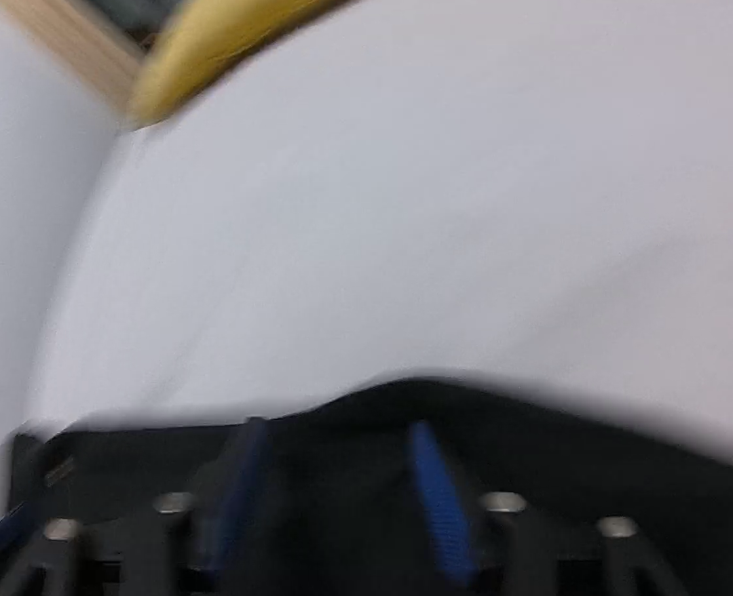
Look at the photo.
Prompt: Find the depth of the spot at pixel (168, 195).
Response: About 33.5 cm.

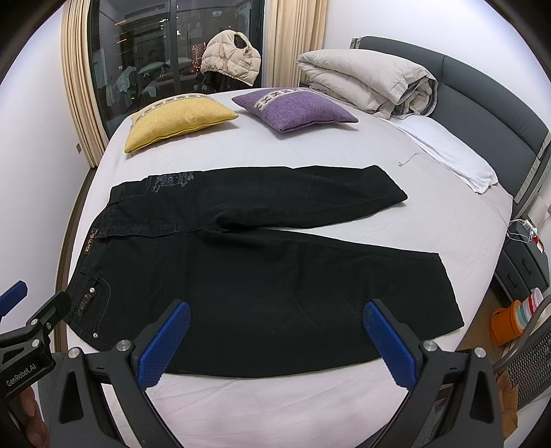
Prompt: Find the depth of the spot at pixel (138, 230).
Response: About 36.0 cm.

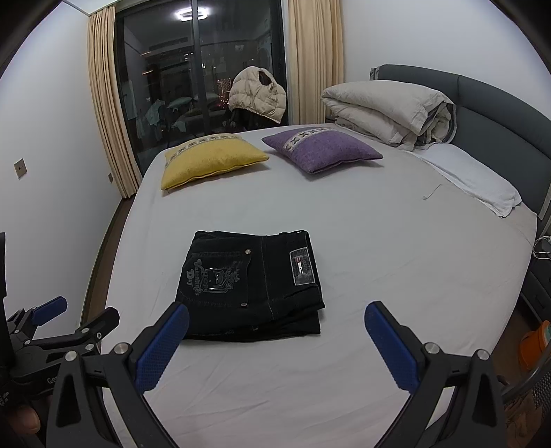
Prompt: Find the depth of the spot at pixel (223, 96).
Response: About 221.8 cm.

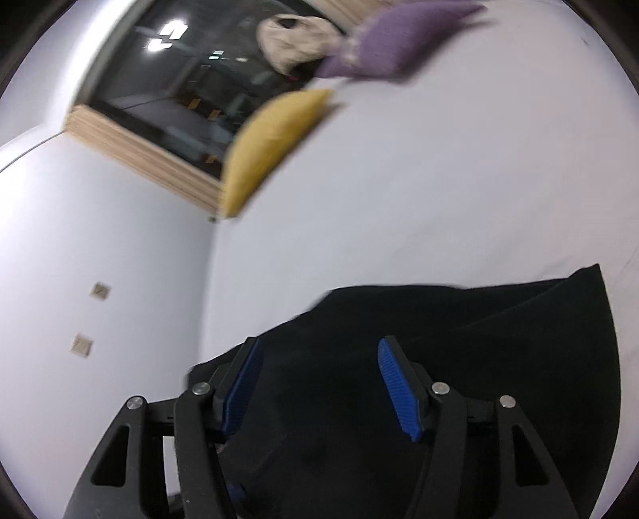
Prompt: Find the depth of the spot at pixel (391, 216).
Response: About 25.7 cm.

